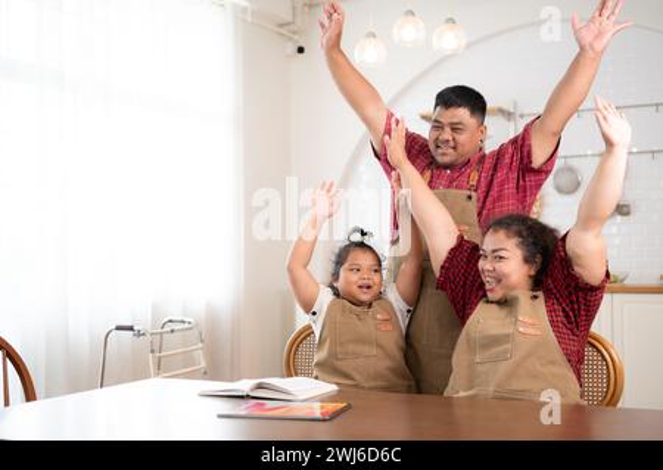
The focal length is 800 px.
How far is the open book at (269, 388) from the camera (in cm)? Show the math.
Edge pixels: (203, 389), (338, 388)
Actual size ≈ 31.4 cm
Size in pixels = √((338 − 203)² + (389 − 388)²) = 135 px
Distance = focal length × actual size / size in pixels = 800 × 31.4 / 135 = 186.1 cm
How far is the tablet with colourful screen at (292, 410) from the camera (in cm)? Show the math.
Edge pixels: (218, 413), (339, 414)
Actual size ≈ 25.0 cm
Size in pixels = √((339 − 218)² + (414 − 413)²) = 121 px
Distance = focal length × actual size / size in pixels = 800 × 25.0 / 121 = 165.3 cm
